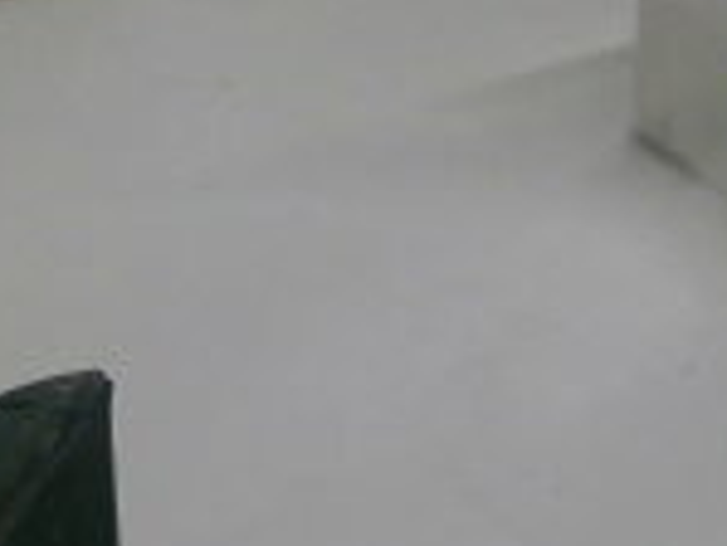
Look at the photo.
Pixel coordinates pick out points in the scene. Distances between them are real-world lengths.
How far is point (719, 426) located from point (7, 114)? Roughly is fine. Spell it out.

Two hundred fifty-six millimetres

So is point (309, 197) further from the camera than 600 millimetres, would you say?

No

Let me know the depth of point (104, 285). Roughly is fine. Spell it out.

Two hundred ninety millimetres

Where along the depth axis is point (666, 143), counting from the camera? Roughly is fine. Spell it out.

Three hundred forty-four millimetres

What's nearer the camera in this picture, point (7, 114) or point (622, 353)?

Point (622, 353)

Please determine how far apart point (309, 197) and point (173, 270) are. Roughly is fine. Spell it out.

Fifty-two millimetres

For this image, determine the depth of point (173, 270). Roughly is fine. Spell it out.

Two hundred ninety-five millimetres

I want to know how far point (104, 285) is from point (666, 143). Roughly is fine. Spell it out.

One hundred eighty-one millimetres

